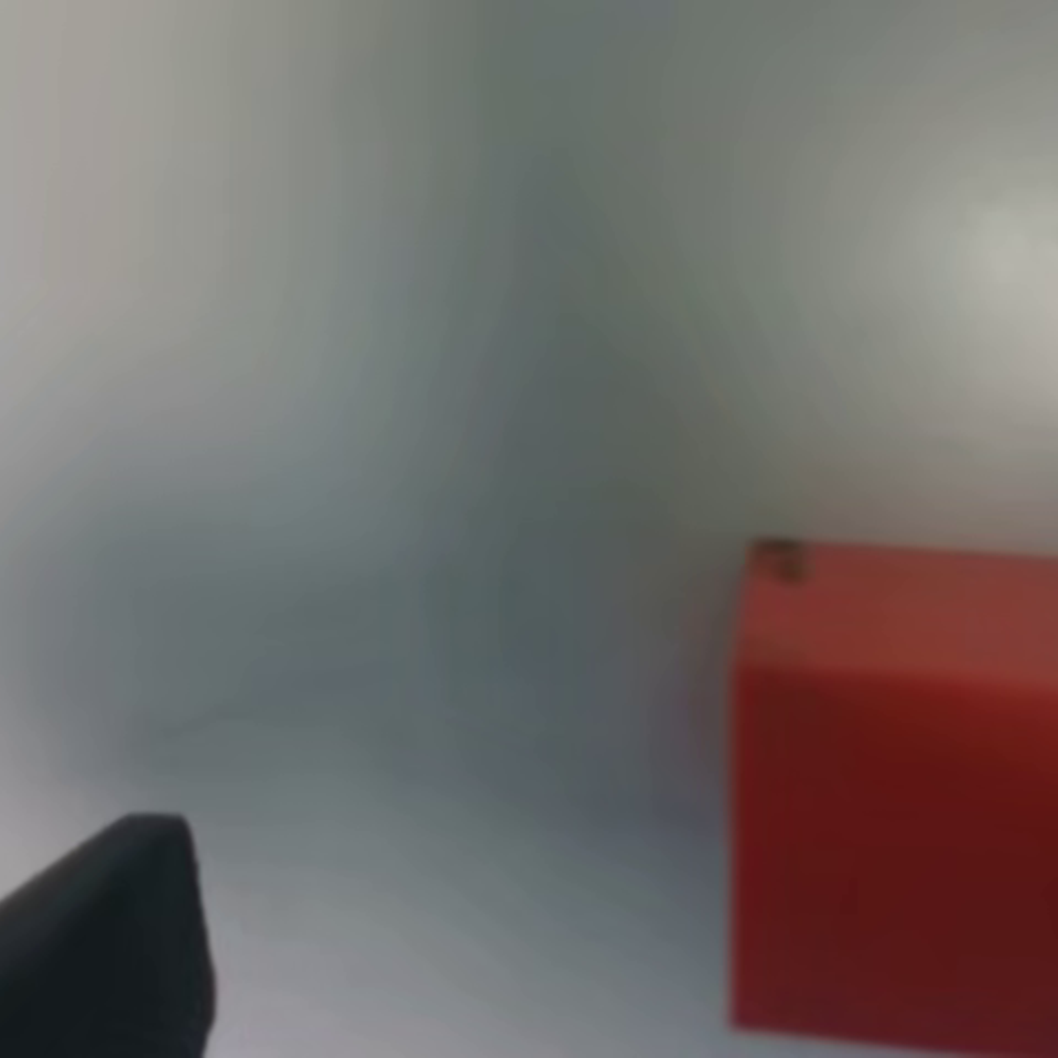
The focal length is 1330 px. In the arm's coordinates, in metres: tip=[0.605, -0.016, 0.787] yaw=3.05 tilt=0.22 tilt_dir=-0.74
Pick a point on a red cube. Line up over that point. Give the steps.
Red cube: at (951, 805)
Going straight down, the gripper lands at: (723, 863)
Error right in the picture ≈ 0.020 m
Error up in the picture ≈ 0.008 m
Picture right, in the arm's axes = (cos(yaw), sin(yaw)) = (cos(3.05), sin(3.05)) = (-0.996, 0.091)
Picture up, in the arm's axes = (-sin(yaw), cos(yaw)) = (-0.091, -0.996)
Move = error right × picture right + error up × picture up = 0.020 × (-0.996, 0.091) + 0.008 × (-0.091, -0.996) = (-0.021, -0.006) m
New position = tip + move = (0.605, -0.016) + (-0.021, -0.006) = (0.584, -0.022) m
Distance to move = √((-0.021)² + (-0.006)²) = 0.022 m
Lined up to begin with (within 0.02 m)? 0.022 ≥ 0.02, so no
